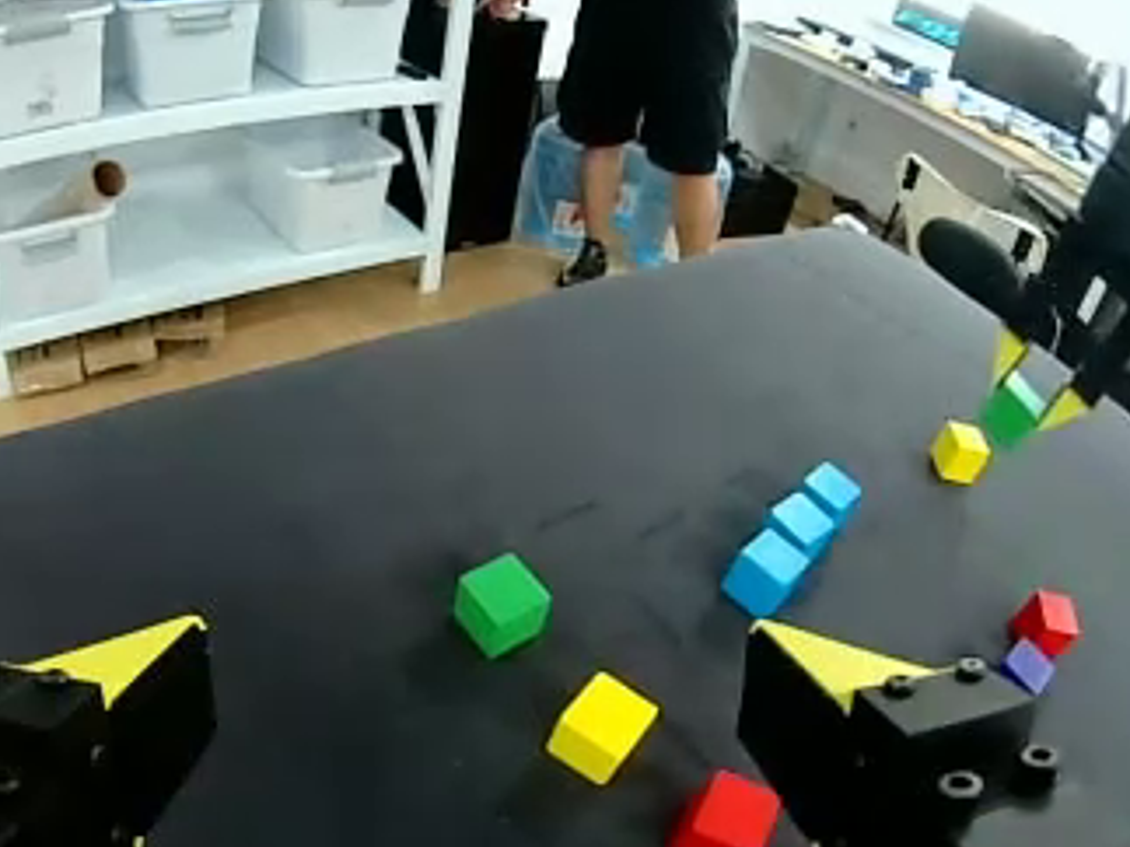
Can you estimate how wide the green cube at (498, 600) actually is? 3.8 cm.
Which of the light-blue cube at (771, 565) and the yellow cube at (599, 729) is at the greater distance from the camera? The light-blue cube.
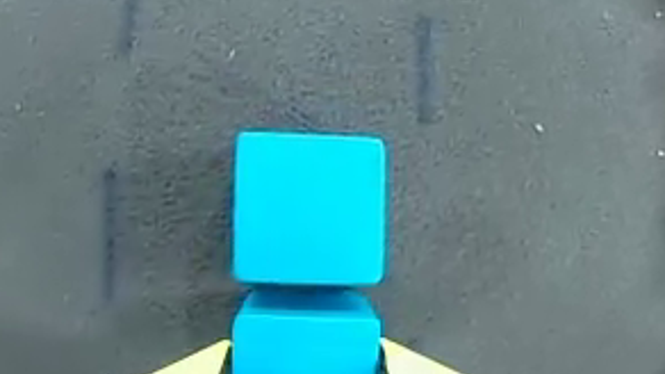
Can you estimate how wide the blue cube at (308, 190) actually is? 2.9 cm.
